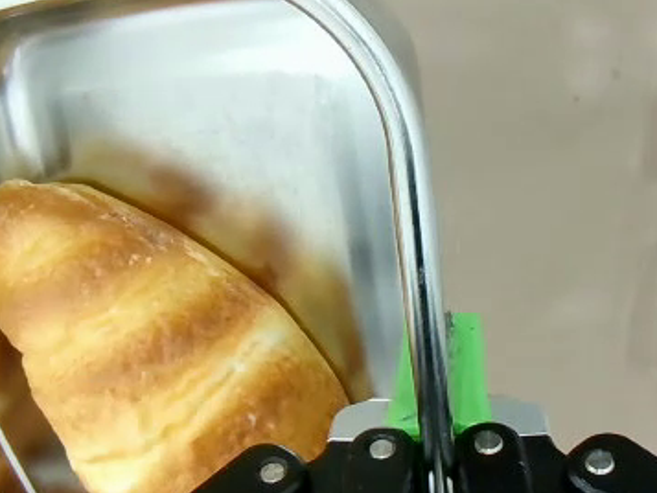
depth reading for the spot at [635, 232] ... 0.36 meters
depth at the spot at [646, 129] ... 0.34 meters
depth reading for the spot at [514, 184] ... 0.38 meters
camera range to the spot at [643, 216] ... 0.36 meters
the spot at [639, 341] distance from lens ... 0.38 meters
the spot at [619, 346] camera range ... 0.38 meters
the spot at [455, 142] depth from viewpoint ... 0.38 meters
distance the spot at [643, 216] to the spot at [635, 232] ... 0.01 meters
